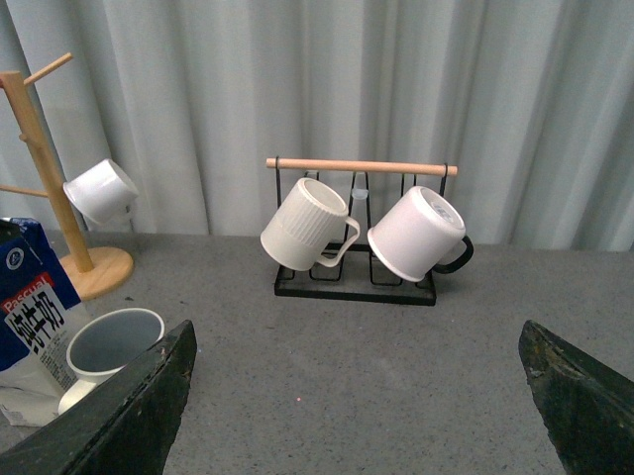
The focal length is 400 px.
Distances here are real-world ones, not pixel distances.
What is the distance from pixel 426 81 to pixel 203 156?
366 mm

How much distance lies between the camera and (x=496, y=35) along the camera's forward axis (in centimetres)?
54.7

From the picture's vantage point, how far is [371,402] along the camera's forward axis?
0.407 m

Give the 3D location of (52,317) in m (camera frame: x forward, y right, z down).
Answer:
(0.349, -0.236, 0.067)

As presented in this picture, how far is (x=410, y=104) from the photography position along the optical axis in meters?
0.600

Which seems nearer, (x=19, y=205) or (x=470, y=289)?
(x=470, y=289)

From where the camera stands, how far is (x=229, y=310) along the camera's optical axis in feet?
1.750

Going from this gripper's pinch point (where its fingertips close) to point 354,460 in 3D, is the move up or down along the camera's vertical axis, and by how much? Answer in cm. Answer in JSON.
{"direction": "down", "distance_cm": 17.5}

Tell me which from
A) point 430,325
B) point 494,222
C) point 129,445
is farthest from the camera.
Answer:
point 494,222

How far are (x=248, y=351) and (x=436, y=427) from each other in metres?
0.222

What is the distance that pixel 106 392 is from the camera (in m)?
0.071

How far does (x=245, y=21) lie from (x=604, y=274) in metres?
0.647

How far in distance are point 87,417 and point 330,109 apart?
0.581 meters

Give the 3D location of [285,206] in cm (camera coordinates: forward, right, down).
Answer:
(49.3, -4.0, -4.5)

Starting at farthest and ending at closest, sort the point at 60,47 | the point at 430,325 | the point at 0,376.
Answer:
1. the point at 60,47
2. the point at 430,325
3. the point at 0,376

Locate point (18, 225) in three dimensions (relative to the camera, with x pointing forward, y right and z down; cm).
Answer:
(31.8, -24.4, -1.4)

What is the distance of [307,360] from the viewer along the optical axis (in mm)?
457

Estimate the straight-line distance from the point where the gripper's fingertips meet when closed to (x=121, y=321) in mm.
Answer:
351

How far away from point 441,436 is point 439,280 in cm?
26.2

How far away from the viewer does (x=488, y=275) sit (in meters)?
0.603

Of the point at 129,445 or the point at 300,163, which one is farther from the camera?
the point at 300,163

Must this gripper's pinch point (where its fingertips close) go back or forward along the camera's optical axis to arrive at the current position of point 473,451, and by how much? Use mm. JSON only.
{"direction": "forward", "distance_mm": 260}

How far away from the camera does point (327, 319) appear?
20.36 inches

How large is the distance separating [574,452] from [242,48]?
57.8 cm

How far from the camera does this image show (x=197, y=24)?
1.771ft

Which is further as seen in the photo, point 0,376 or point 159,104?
point 159,104

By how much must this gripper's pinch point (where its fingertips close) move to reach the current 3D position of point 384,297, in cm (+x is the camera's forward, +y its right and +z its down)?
(44.4, 8.5, 5.3)
